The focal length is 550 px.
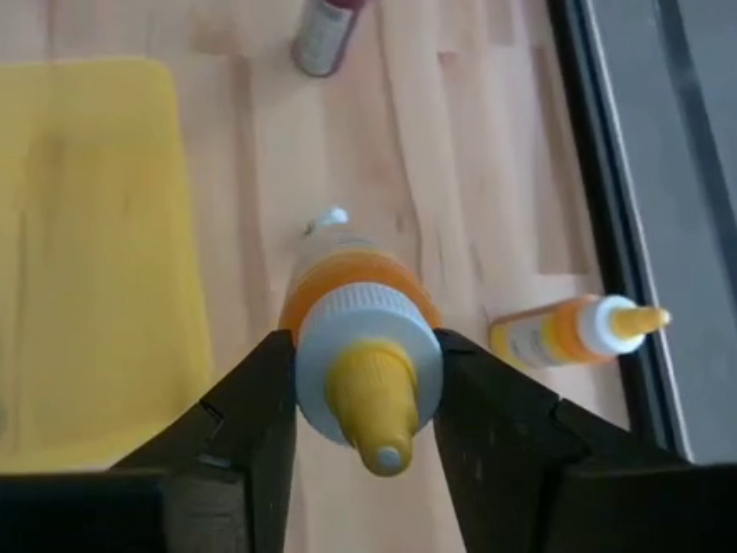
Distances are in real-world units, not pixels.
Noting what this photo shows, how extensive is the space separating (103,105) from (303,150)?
0.118m

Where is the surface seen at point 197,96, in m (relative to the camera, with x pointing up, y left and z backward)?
(0.111, 0.106, -0.329)

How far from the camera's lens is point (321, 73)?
0.350 meters

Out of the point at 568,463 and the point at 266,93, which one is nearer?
the point at 568,463

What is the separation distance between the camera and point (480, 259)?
14.22 inches

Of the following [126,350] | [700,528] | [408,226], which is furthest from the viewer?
[408,226]

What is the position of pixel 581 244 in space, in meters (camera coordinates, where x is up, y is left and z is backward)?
(0.022, -0.145, -0.386)

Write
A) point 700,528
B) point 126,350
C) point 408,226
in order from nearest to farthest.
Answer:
point 700,528 < point 126,350 < point 408,226

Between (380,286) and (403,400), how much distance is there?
0.089 ft

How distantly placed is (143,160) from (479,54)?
24.6 cm

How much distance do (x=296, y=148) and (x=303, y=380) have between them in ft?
0.880

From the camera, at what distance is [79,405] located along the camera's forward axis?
27.4 centimetres

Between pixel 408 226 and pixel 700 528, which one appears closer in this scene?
pixel 700 528

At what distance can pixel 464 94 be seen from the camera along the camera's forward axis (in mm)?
386

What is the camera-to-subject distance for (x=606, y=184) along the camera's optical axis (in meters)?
0.386

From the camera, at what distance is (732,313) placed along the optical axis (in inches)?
16.45

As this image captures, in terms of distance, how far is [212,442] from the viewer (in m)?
0.063

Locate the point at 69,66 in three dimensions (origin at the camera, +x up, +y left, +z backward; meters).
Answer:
(0.100, 0.142, -0.246)

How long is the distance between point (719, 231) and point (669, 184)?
0.055 metres

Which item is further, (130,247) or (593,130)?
(593,130)

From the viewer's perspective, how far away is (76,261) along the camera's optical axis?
0.945 feet

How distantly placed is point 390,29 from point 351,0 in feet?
0.313

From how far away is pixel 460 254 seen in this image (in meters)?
0.357
